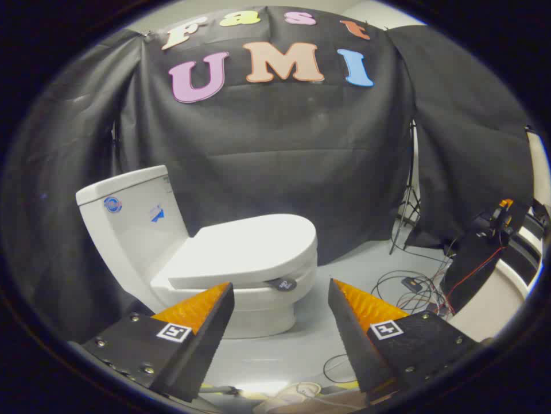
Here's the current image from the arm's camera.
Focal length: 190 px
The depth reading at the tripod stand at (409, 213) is 113.0cm.
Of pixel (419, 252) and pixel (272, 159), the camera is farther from pixel (419, 252).
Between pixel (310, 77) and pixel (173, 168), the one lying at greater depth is pixel (173, 168).
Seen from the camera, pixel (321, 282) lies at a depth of 88.4cm.
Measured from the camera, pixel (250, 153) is 78.9cm away.
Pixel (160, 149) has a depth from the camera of 76.7cm.
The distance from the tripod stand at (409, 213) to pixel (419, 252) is 34.6cm.
